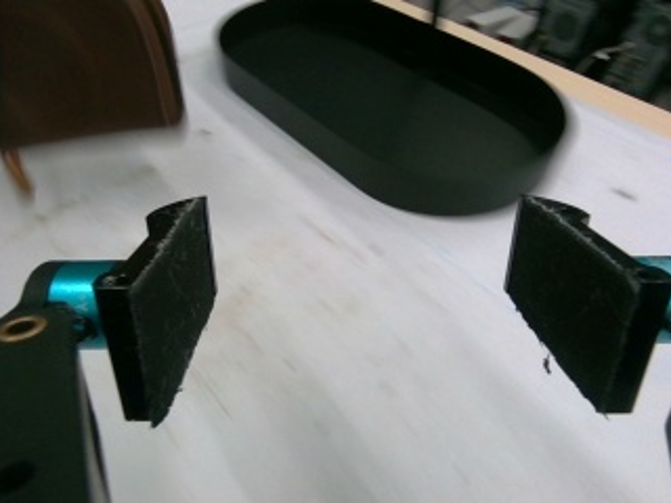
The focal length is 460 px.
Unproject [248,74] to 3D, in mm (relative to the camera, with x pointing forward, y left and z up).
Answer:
(320, 62, 125)

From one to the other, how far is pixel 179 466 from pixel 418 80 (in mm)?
320

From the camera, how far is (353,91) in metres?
0.359

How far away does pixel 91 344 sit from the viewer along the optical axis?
0.257ft

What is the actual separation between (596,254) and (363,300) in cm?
15.1

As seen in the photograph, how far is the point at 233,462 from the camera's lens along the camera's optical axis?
0.177 m

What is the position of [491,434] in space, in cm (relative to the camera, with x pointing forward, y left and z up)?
(18.5, -6.3, -7.4)

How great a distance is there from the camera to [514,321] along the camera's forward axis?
8.68 inches

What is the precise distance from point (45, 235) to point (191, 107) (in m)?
0.145

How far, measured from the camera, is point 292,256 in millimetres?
246

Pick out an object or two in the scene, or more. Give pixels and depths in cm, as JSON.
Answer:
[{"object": "case", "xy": [63, 63], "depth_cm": 19.0}, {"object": "tray", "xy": [403, 105], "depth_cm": 34.6}]

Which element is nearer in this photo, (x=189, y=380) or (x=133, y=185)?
(x=189, y=380)

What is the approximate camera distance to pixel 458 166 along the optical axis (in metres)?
0.297

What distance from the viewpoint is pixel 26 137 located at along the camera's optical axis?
0.210 m

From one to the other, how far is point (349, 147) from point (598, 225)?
0.150 metres

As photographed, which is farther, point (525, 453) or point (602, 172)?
point (602, 172)

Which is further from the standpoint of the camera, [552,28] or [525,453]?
[552,28]

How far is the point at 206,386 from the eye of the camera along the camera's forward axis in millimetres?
197
